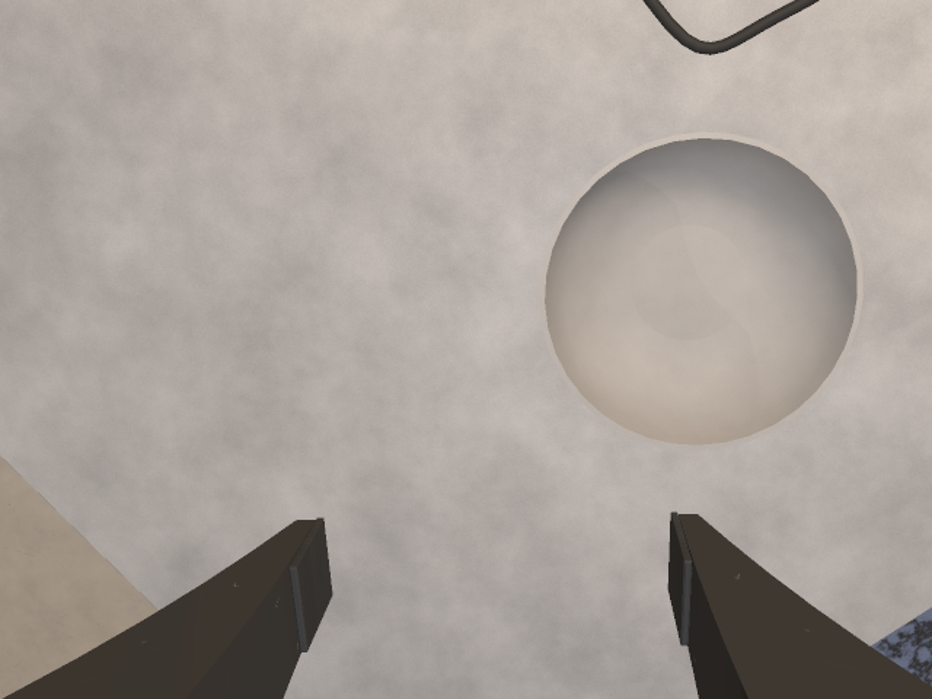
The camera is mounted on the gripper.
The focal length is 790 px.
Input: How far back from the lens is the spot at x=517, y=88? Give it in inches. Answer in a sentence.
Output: From the lens, the spot at x=517, y=88 is about 17 inches away.
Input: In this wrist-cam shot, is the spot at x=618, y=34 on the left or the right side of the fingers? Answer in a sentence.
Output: To center on the spot at x=618, y=34, the arm must translate right.
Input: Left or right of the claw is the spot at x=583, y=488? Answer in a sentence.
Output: The lateral correction needed for the spot at x=583, y=488 is to the right.
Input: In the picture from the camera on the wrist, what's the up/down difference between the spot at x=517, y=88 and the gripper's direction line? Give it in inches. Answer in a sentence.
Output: In the wrist camera image, the vertical offset of the spot at x=517, y=88 from the gripper's pointing line is 3 inches up.
